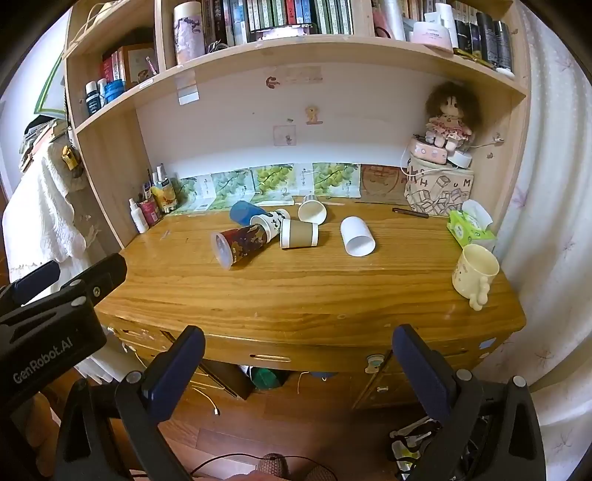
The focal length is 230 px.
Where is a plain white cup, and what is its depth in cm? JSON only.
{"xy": [357, 237], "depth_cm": 46.0}
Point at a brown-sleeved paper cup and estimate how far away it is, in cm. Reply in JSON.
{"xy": [299, 234], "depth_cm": 49.3}
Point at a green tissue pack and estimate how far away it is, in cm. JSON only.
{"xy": [470, 228], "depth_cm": 44.0}
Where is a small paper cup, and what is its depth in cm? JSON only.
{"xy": [313, 209], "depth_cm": 57.1}
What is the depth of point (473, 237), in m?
0.420
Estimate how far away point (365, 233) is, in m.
0.465
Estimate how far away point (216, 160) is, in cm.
69.4
